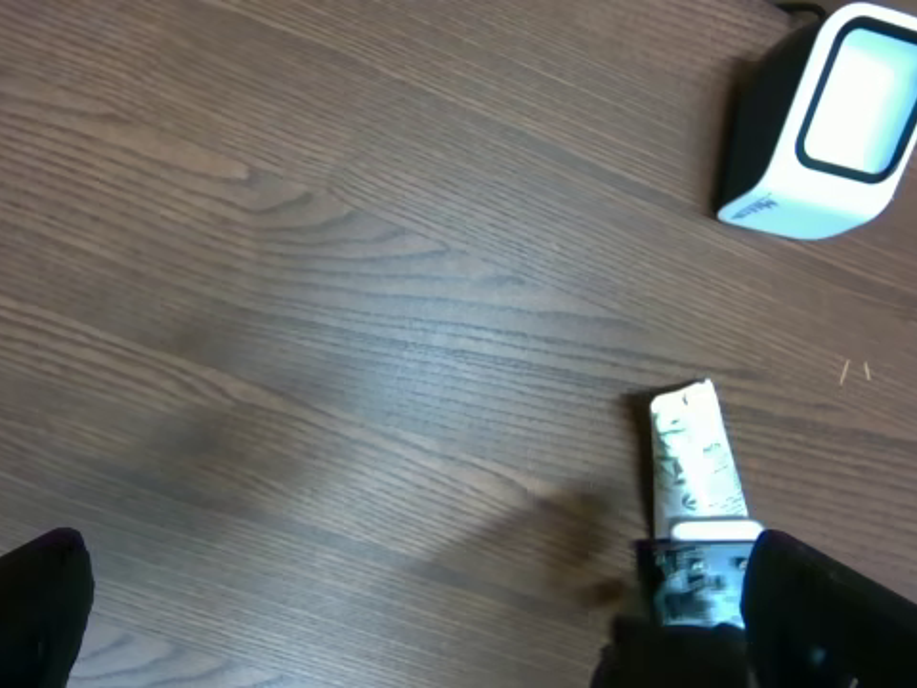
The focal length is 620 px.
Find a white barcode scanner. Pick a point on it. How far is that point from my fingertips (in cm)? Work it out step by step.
Where the fingertips would meet: pixel (400, 566), depth: about 9.5 cm
White barcode scanner: pixel (839, 94), depth: about 36.0 cm
Forward = object depth - fingertip depth = 36.0 - 9.5 = 26.5 cm
Right of the fingertips: about 25.5 cm
Down from the fingertips: about -18.1 cm
Distance = sqrt(forward^2 + right^2 + down^2) = sqrt(26.5^2 + 25.5^2 + (-18.1)^2) = 41.0 cm
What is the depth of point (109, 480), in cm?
36.1
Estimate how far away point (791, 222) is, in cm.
40.9
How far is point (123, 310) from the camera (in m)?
0.364
